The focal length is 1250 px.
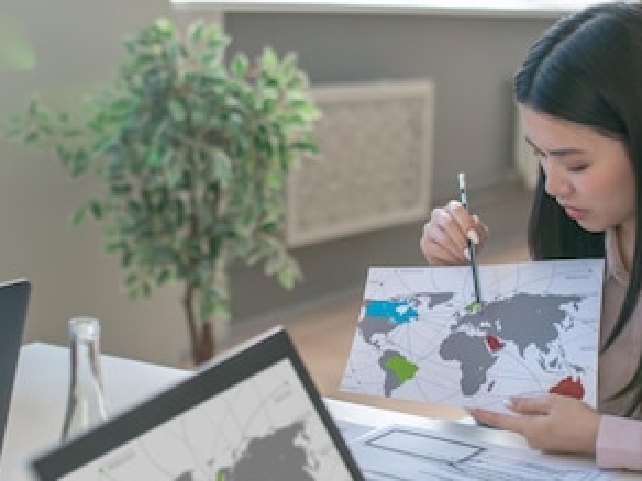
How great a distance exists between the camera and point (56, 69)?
3347 millimetres

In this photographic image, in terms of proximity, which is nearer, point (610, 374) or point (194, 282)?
point (610, 374)

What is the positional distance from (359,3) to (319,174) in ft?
2.17

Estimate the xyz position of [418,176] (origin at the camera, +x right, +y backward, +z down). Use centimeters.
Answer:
(38, -486, -25)

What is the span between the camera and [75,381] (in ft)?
3.84

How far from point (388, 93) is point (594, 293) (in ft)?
10.3

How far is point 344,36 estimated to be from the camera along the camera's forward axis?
178 inches

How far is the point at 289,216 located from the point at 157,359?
710 mm

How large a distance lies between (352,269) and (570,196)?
3144 mm

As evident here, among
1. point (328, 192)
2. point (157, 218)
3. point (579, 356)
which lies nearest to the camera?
point (579, 356)

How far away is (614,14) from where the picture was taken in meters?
1.58

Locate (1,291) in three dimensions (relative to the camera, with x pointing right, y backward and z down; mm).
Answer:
(-308, -1203, 49)

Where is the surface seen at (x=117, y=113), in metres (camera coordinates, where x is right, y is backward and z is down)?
(-0.50, -3.09, -0.31)

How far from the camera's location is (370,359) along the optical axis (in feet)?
4.92

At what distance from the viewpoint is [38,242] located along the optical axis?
336cm

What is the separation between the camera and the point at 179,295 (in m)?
3.82

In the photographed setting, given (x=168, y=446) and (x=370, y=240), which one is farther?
(x=370, y=240)

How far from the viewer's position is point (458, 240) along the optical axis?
170cm

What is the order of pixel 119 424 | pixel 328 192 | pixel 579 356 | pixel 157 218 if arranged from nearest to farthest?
pixel 119 424
pixel 579 356
pixel 157 218
pixel 328 192

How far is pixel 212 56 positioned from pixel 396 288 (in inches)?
67.0

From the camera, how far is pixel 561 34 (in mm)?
1609

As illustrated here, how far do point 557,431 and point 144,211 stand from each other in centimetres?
189

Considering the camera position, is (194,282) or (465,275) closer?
(465,275)
